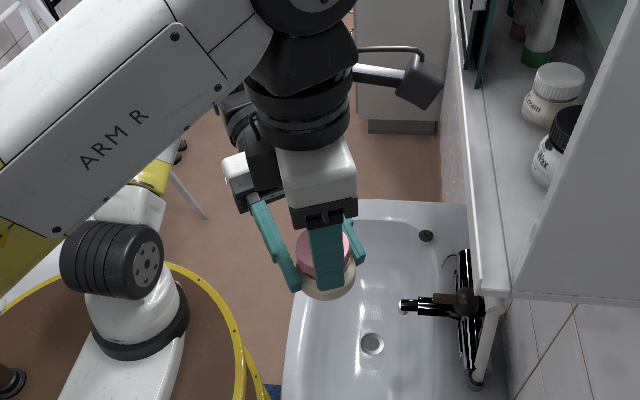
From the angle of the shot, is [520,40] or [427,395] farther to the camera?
[427,395]

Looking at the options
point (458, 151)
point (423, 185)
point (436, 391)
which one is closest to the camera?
point (436, 391)

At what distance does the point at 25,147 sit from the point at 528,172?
0.411 metres

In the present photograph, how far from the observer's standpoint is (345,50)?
26.8 cm

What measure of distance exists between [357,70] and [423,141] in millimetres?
2285

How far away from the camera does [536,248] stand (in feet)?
1.073

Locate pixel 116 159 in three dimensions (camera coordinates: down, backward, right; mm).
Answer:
(-19, -227, -98)

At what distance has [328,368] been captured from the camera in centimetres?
102.8

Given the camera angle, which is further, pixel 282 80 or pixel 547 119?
pixel 547 119

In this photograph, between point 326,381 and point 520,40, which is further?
point 326,381

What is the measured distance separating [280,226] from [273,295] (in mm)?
363

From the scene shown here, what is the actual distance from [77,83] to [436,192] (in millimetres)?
2163

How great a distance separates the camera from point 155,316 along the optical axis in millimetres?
795

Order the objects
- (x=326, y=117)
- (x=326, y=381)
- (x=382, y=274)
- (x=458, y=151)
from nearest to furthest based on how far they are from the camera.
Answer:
(x=326, y=117)
(x=326, y=381)
(x=382, y=274)
(x=458, y=151)

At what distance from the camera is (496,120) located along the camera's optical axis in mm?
506

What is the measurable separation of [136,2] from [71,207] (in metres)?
0.101

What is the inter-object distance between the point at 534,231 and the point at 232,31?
23.5cm

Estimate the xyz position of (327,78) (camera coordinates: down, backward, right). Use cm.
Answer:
(-7.1, -27.5, 0.4)

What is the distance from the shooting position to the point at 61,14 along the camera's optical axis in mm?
2031

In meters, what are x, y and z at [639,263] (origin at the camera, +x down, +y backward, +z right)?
(0.044, -0.324, 0.219)

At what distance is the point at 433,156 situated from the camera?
2.424 m

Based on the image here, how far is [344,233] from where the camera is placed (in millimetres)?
448

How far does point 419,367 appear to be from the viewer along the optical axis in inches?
39.07
